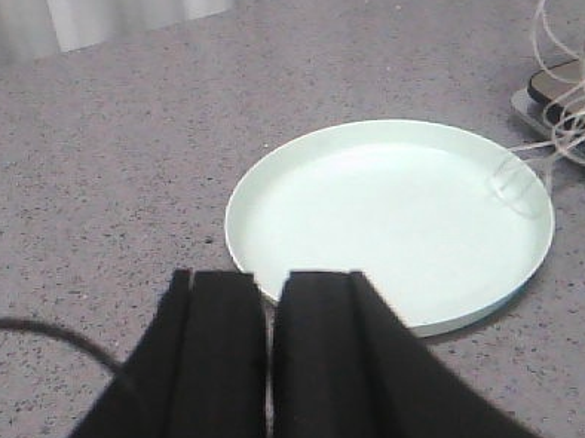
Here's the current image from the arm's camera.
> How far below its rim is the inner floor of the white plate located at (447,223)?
1.7 cm
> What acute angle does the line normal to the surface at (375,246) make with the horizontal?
89°
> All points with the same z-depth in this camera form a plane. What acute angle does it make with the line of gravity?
39°
